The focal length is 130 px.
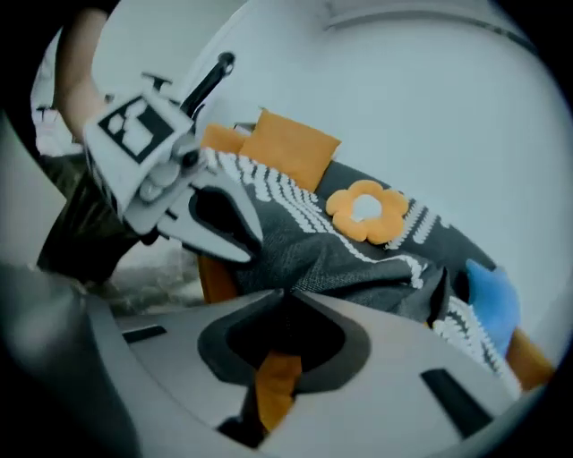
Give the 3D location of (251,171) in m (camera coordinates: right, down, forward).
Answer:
(-0.138, -0.204, 0.463)

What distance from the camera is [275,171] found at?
565mm

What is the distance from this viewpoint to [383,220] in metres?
0.423

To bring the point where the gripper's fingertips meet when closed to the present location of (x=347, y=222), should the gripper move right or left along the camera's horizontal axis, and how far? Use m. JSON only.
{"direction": "right", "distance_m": 0.217}

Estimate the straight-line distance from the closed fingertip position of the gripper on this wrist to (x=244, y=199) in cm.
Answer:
10.8

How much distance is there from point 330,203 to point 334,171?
0.264 meters

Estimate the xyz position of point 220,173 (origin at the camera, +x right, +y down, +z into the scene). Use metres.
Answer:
(-0.078, -0.061, 0.138)

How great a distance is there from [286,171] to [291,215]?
18.30 inches

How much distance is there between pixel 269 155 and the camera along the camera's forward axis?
0.683m

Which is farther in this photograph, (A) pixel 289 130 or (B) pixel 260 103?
(B) pixel 260 103

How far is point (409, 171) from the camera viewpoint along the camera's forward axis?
1.547 ft

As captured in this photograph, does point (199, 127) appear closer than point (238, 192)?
No

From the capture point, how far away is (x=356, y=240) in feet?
1.441

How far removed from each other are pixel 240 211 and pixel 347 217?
423mm

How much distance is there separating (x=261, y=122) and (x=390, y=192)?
76.7 cm

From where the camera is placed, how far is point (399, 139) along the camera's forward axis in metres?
0.496

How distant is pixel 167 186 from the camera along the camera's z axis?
90 millimetres

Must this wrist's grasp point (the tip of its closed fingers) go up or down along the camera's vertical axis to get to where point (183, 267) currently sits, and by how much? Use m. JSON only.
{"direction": "down", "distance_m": 0.109}

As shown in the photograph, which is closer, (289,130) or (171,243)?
(171,243)

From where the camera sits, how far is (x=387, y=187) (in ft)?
1.721

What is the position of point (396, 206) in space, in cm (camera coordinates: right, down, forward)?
(39.4, -7.7, 41.8)

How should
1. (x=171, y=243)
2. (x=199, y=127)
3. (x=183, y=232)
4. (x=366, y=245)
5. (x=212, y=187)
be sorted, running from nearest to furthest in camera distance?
(x=183, y=232), (x=212, y=187), (x=366, y=245), (x=171, y=243), (x=199, y=127)

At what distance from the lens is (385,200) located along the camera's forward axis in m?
0.451

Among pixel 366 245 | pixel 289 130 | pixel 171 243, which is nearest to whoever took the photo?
pixel 366 245

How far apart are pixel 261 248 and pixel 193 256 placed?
0.544 meters

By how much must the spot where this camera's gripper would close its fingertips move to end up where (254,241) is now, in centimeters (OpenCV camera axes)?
(-3.1, -3.6, 4.1)

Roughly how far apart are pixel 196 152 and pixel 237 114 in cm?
176.6
